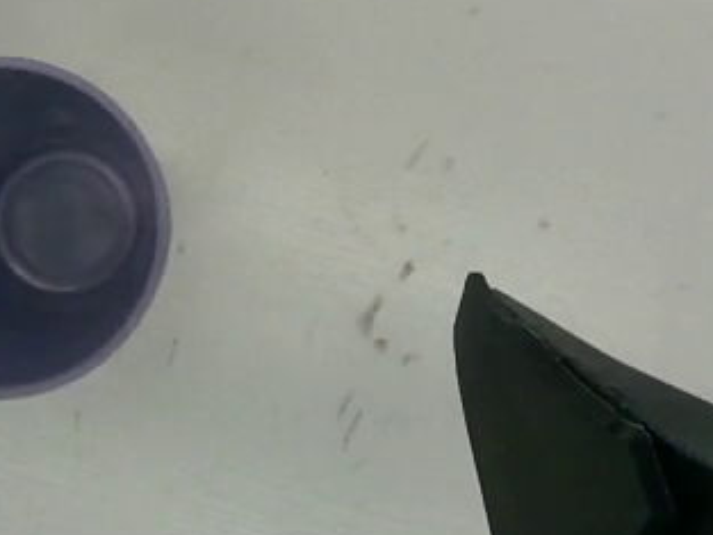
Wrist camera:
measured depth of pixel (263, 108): 41.3 centimeters.
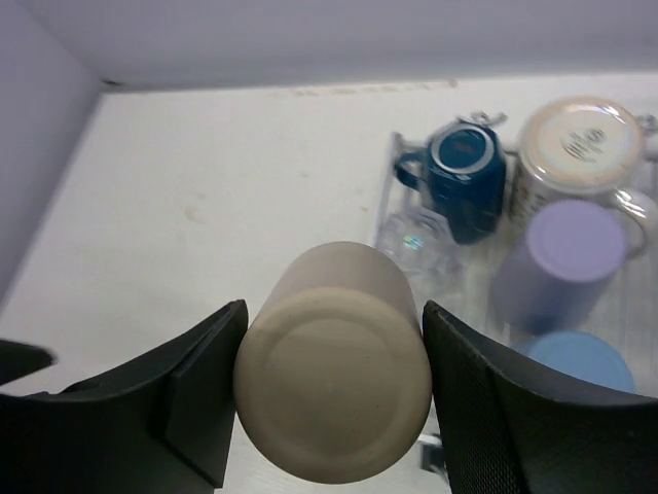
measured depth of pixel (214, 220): 57.7 centimeters.
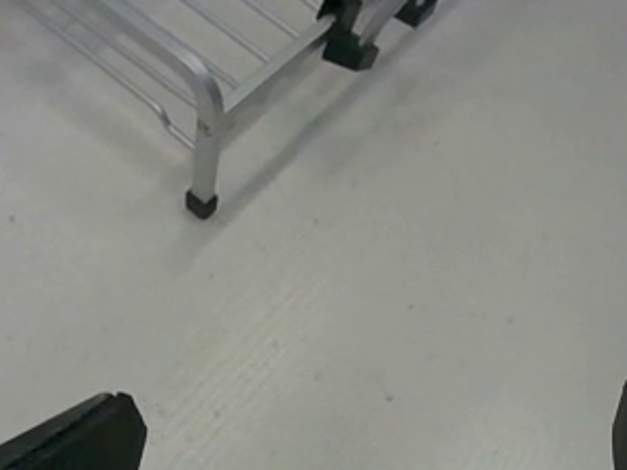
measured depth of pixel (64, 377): 37.9 centimeters.
